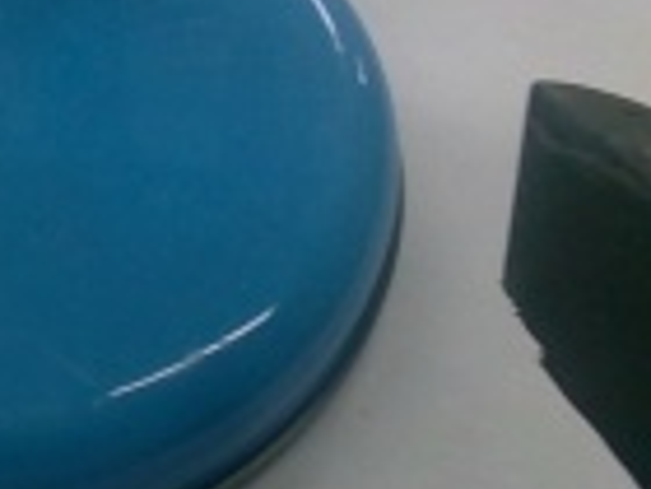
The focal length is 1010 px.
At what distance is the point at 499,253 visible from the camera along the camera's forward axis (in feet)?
0.604

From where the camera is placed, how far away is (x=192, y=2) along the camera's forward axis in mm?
173

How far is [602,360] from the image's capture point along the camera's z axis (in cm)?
9.2

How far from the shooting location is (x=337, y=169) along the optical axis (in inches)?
6.32

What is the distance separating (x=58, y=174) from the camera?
0.150 meters

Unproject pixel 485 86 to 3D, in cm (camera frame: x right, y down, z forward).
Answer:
(3.0, -3.1, 20.5)

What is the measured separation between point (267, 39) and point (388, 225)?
0.037m

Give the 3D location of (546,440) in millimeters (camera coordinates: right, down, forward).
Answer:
(33, 30, 167)

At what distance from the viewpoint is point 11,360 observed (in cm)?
13.4

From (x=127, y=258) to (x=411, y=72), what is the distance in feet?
0.273

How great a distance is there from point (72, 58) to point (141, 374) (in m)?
0.057

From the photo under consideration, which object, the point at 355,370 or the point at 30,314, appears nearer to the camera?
the point at 30,314

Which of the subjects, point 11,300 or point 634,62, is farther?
point 634,62

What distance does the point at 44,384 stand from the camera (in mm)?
133

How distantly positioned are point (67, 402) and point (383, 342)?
5.8 centimetres

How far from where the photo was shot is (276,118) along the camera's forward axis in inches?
6.40

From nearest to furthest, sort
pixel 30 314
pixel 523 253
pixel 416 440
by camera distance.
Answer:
pixel 523 253 < pixel 30 314 < pixel 416 440

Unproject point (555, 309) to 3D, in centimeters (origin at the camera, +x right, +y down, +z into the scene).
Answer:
(2.0, 0.6, 9.7)

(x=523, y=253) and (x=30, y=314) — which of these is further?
(x=30, y=314)

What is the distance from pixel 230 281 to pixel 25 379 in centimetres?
3.2

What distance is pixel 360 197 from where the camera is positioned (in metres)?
0.160

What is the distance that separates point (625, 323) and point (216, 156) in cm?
8.2

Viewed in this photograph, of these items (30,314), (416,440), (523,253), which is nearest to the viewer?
(523,253)
